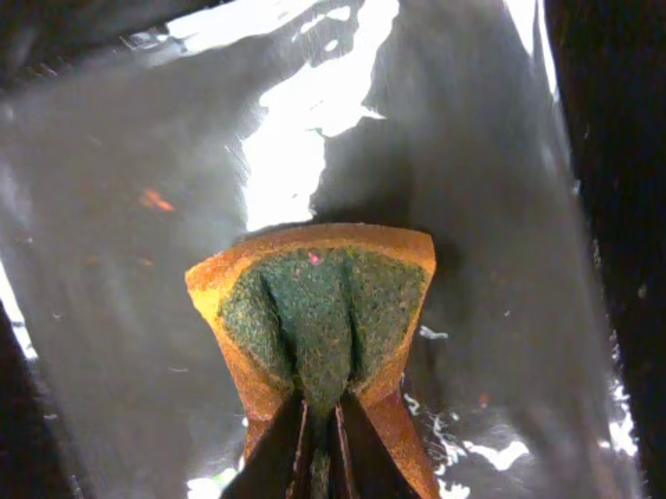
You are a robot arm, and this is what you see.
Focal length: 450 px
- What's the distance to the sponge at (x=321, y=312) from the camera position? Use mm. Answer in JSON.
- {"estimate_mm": 103}
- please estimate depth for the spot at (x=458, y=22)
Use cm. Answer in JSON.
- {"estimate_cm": 11.8}
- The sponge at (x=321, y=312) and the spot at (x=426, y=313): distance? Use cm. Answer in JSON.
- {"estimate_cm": 4.1}
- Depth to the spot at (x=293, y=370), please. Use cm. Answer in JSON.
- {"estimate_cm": 10.3}
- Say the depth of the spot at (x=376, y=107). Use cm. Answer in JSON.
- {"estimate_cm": 12.2}
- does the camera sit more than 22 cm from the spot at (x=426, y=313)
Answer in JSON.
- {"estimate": false}
